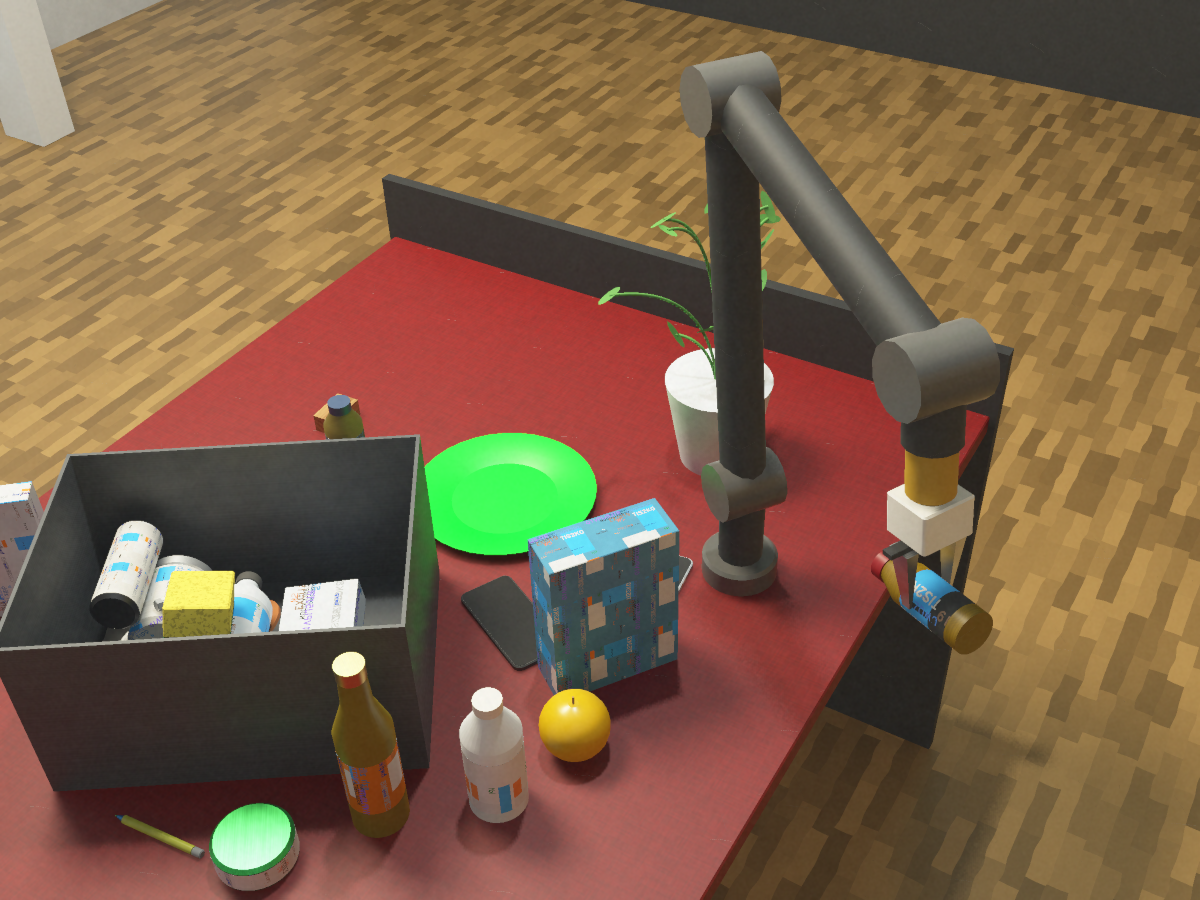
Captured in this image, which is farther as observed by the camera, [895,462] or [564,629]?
[895,462]

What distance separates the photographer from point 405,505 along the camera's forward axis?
1585 millimetres

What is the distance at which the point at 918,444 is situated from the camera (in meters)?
1.114

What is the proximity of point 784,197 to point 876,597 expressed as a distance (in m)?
0.593

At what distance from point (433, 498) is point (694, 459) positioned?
350 millimetres

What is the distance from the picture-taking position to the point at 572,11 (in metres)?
5.030

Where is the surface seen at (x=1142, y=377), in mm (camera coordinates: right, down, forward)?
(1286, -172, 3158)

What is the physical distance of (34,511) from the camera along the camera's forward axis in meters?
1.542

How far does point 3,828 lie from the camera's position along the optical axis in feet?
4.548

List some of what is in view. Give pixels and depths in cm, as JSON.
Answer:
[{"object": "bottle", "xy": [367, 753], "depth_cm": 128.0}, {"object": "box", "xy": [606, 597], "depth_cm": 142.5}]

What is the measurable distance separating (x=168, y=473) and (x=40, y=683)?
305mm

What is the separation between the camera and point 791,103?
436.2 cm

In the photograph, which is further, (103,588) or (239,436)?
(239,436)

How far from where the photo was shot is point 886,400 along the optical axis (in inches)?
43.67

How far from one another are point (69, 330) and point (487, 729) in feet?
8.349

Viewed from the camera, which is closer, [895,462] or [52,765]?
[52,765]

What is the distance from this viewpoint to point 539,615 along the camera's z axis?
1457 mm

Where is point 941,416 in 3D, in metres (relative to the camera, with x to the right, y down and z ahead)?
(0.280, -0.027, 1.092)
